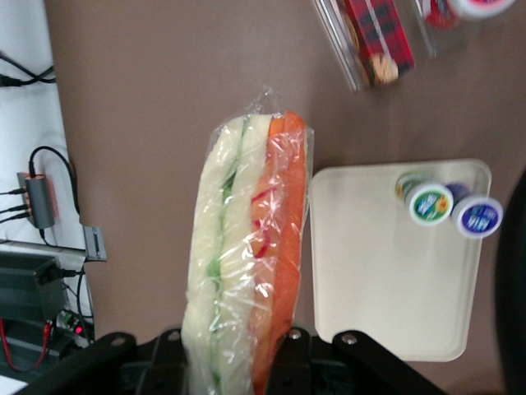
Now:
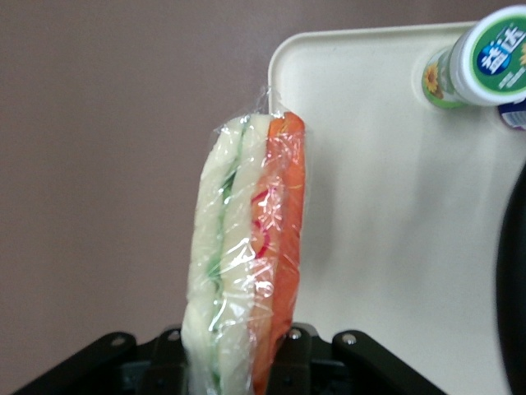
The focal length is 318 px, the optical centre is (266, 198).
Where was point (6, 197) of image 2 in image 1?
[144, 254]
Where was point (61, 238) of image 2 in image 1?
[180, 276]
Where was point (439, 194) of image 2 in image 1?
[406, 246]
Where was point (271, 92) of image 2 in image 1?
[309, 196]
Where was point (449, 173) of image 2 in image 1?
[411, 235]
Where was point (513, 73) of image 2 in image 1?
[432, 213]
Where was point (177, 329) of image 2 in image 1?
on the gripper
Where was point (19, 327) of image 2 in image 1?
[153, 327]
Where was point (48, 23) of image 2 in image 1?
[171, 158]
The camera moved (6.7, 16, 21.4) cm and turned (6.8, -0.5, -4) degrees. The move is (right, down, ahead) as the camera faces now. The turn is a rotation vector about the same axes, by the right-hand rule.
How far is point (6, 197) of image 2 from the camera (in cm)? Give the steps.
In image 1: (144, 254)
Lens distortion: small
Corrected for the turn = (144, 254) rotated by (-6.8, 0.5, 4) degrees = (139, 285)
Parallax in x = 139 - 6 = 133 px
Pixels from centre = 139 - 266 = -127 px
Depth = (focal length · move right - pixels from centre · move ahead) / parallax = (318 · 6.7 - (-127) · 21.4) / 133 = (2130.6 - (-2717.8)) / 133 = 4848.4 / 133 = 36.5 cm
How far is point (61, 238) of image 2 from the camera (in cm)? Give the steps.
In image 1: (180, 276)
Lens distortion: small
Corrected for the turn = (180, 276) rotated by (-6.8, 0.5, 4) degrees = (173, 311)
Parallax in x = 173 - 61 = 112 px
Pixels from centre = 173 - 266 = -93 px
Depth = (focal length · move right - pixels from centre · move ahead) / parallax = (318 · 6.7 - (-93) · 21.4) / 112 = (2130.6 - (-1990.2)) / 112 = 4120.8 / 112 = 36.8 cm
